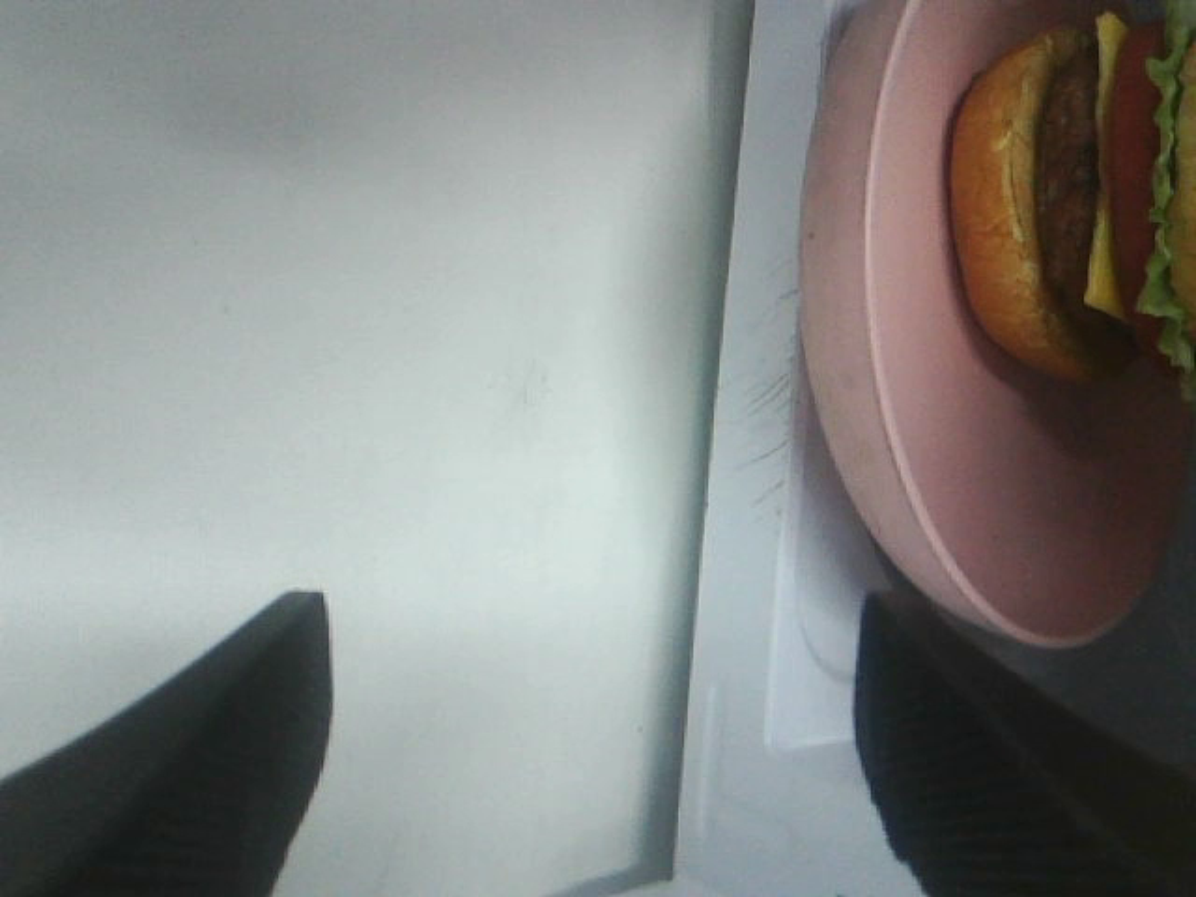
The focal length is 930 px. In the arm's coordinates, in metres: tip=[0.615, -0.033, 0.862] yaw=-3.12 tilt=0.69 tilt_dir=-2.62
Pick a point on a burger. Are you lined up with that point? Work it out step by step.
Burger: at (1041, 204)
Spot straight below the gripper: (297, 528)
Offset right in the image ≈ 0.193 m
Offset up in the image ≈ 0.084 m
Image right, in the arm's axes = (cos(yaw), sin(yaw)) = (cos(-3.12), sin(-3.12)) = (-1.000, -0.022)
Image up, in the arm's axes = (-sin(yaw), cos(yaw)) = (0.022, -1.000)
Move = offset right × image right + offset up × image up = 0.193 × (-1.000, -0.022) + 0.084 × (0.022, -1.000) = (-0.191, -0.088) m
Target = tip + move = (0.615, -0.033) + (-0.191, -0.088) = (0.424, -0.121) m
Distance to move = √((-0.191)² + (-0.088)²) = 0.210 m
Lined up (within 0.02 m)? 0.210 ≥ 0.02, so no
